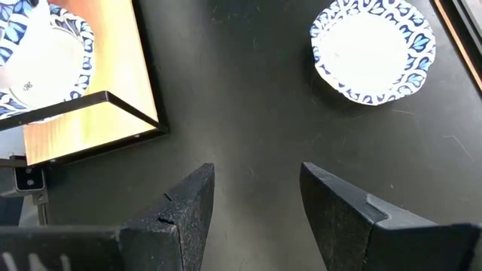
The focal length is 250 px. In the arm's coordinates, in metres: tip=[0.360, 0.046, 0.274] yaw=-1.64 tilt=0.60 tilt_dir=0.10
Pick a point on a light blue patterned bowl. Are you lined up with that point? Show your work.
Light blue patterned bowl: pixel (412, 23)
Spot straight below the gripper: (266, 188)
Gap right in the picture ≈ 0.230 m
Gap up in the picture ≈ 0.249 m
Picture right, in the arm's axes = (cos(yaw), sin(yaw)) = (cos(-1.64), sin(-1.64)) = (-0.069, -0.998)
Picture up, in the arm's axes = (-sin(yaw), cos(yaw)) = (0.998, -0.069)
Move = gap right × picture right + gap up × picture up = 0.230 × (-0.069, -0.998) + 0.249 × (0.998, -0.069) = (0.233, -0.247) m
Goal = tip + move = (0.360, 0.046) + (0.233, -0.247) = (0.593, -0.201) m
Distance to move = √(0.233² + (-0.247)²) = 0.340 m
Lined up (within 0.02 m)? 0.340 ≥ 0.02, so no
